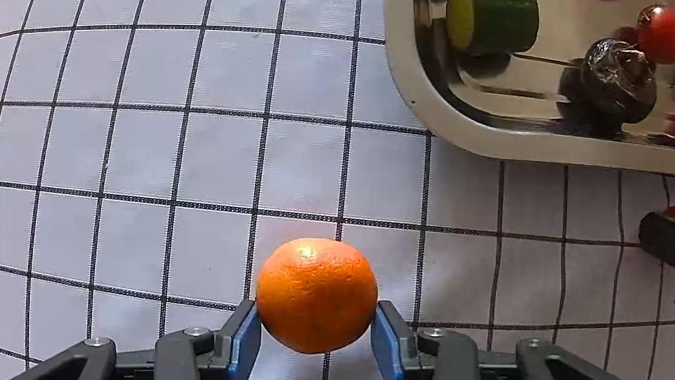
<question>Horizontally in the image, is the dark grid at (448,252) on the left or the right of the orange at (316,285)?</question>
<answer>right</answer>
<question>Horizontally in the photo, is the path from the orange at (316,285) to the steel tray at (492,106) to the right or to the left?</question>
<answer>right</answer>
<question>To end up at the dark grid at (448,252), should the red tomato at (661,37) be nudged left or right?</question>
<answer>left</answer>
